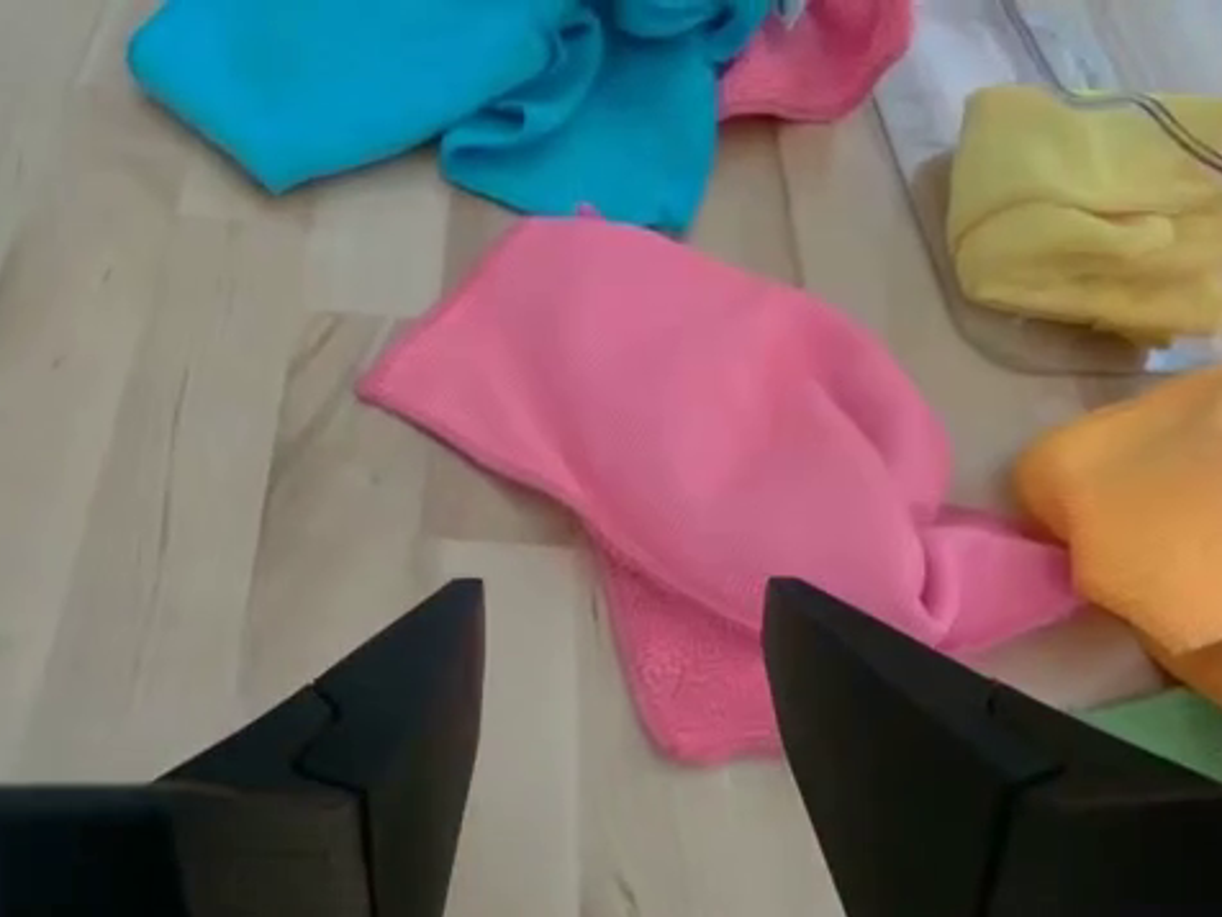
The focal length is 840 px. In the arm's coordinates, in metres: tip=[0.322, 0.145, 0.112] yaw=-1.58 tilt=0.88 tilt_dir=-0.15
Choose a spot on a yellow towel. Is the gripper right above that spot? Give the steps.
Yellow towel: at (1092, 209)
Where the gripper would land: (520, 769)
Gap right in the picture ≈ 0.199 m
Gap up in the picture ≈ 0.191 m
Picture right, in the arm's axes = (cos(yaw), sin(yaw)) = (cos(-1.58), sin(-1.58)) = (-0.009, -1.000)
Picture up, in the arm's axes = (-sin(yaw), cos(yaw)) = (1.000, -0.009)
Move = gap right * picture right + gap up * picture up = 0.199 * (-0.009, -1.000) + 0.191 * (1.000, -0.009) = (0.189, -0.201) m
Goal = tip + move = (0.322, 0.145) + (0.189, -0.201) = (0.511, -0.056) m
Distance to move = sqrt(0.189^2 + (-0.201)^2) = 0.276 m
Lined up (within 0.02 m)? 0.276 >= 0.02, so no
